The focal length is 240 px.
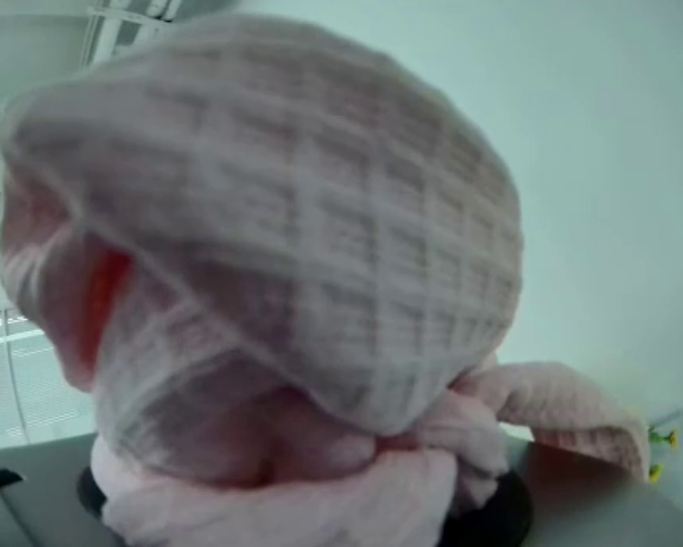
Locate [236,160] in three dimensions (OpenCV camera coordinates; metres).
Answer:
(-0.023, -0.026, 0.049)

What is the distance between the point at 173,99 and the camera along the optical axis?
1.71 inches

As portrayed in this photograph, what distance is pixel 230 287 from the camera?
0.052m

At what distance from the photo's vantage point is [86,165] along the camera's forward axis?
0.124 feet

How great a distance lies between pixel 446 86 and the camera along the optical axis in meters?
0.398

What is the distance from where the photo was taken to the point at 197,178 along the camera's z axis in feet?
0.150

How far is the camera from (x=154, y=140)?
42 millimetres

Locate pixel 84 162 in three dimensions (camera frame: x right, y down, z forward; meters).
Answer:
(-0.064, -0.031, 0.038)

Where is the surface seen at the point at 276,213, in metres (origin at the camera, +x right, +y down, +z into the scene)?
(-0.014, -0.014, 0.052)

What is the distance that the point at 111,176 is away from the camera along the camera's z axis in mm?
41

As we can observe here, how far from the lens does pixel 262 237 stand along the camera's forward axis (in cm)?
5.1

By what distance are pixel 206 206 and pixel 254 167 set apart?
0.046ft

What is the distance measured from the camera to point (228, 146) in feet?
0.158
